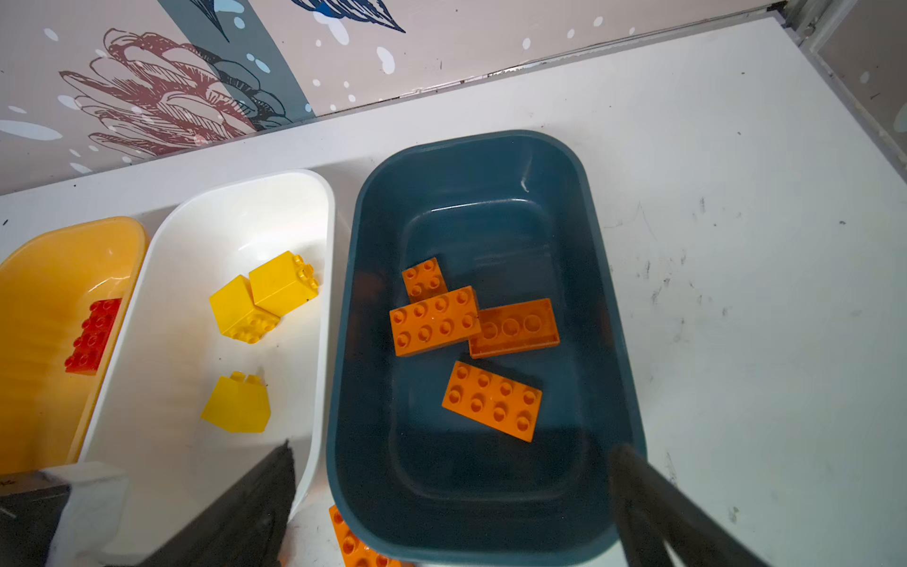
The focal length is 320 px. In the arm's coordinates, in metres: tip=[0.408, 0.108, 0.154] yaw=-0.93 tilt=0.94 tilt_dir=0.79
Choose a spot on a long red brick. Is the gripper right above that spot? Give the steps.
Long red brick: at (94, 336)
Spot straight below the gripper: (492, 455)
Gap right in the image ≈ -0.349 m
Gap up in the image ≈ 0.086 m
Image right, in the arm's axes = (cos(yaw), sin(yaw)) = (cos(-0.93), sin(-0.93)) = (0.598, -0.802)
Image up, in the arm's axes = (-sin(yaw), cos(yaw)) = (0.802, 0.598)
Move = gap right × image right + gap up × image up = -0.349 × (0.598, -0.802) + 0.086 × (0.802, 0.598) = (-0.140, 0.331) m
Target = tip + move = (0.408, 0.108) + (-0.140, 0.331) = (0.268, 0.439) m
Distance to move = √((-0.140)² + 0.331²) = 0.359 m
Lined up (within 0.02 m)? 0.359 ≥ 0.02, so no
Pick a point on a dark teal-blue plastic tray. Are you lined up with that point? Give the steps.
Dark teal-blue plastic tray: at (602, 276)
Spot straight below the gripper: (492, 455)
Gap right in the image ≈ 0.074 m
Gap up in the image ≈ 0.087 m
Image right, in the arm's axes = (cos(yaw), sin(yaw)) = (cos(-0.93), sin(-0.93)) = (0.598, -0.802)
Image up, in the arm's axes = (-sin(yaw), cos(yaw)) = (0.802, 0.598)
Move = gap right × image right + gap up × image up = 0.074 × (0.598, -0.802) + 0.087 × (0.802, 0.598) = (0.114, -0.007) m
Target = tip + move = (0.408, 0.108) + (0.114, -0.007) = (0.522, 0.101) m
Distance to move = √(0.114² + (-0.007)²) = 0.114 m
Lined up (within 0.02 m)? 0.114 ≥ 0.02, so no
